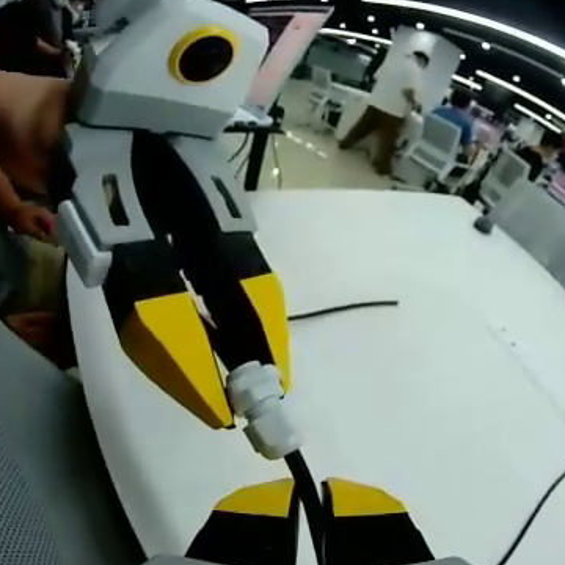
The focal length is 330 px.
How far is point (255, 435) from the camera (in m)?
0.10
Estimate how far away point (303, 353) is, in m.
0.37
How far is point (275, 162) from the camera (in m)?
2.73
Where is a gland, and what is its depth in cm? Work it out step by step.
Location: (259, 407)
Endpoints: (244, 418), (285, 403)
Size in the image = √((285 − 244)² + (418 − 403)²) = 44 px
Actual size ≈ 1.4 cm
Distance = focal length × actual size ÷ size in the image = 330 × 1.4 ÷ 44 = 10.5 cm
